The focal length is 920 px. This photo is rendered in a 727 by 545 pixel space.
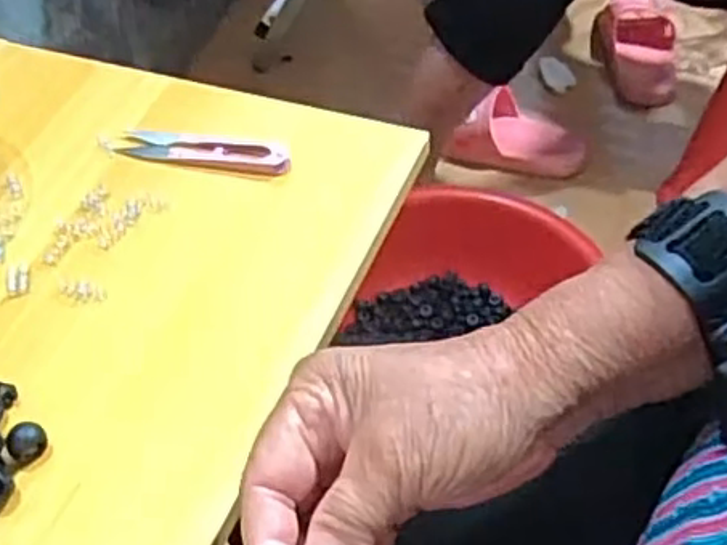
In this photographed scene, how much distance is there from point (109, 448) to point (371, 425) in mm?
159

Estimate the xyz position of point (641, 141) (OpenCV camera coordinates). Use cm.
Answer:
(37.7, -17.6, 130.9)

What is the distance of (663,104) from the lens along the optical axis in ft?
4.406

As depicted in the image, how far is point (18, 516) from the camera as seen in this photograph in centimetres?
38.0

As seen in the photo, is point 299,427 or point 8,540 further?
point 8,540

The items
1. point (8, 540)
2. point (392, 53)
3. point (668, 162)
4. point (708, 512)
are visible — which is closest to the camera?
point (708, 512)

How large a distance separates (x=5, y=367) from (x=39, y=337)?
0.073 ft

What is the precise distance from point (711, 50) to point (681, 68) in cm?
5.6

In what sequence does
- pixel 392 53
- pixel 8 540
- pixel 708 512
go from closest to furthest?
1. pixel 708 512
2. pixel 8 540
3. pixel 392 53

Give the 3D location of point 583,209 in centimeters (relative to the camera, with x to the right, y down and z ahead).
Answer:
(28.6, -8.1, 124.3)

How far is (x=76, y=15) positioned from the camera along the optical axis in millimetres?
1130

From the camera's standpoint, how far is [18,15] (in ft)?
3.350

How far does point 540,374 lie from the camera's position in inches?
12.32

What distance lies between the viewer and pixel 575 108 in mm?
1405

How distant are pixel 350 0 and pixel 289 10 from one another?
27.6 centimetres

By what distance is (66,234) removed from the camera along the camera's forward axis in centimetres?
49.2

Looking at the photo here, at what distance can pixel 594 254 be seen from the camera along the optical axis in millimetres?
1087

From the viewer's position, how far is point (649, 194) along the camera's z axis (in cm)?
123.6

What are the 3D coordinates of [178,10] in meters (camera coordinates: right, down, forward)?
(-0.266, -0.373, 1.343)

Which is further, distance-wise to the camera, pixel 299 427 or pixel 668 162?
pixel 668 162

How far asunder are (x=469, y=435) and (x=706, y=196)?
0.119m

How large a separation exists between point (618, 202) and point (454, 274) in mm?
274

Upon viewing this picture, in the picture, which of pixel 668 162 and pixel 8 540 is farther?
pixel 668 162
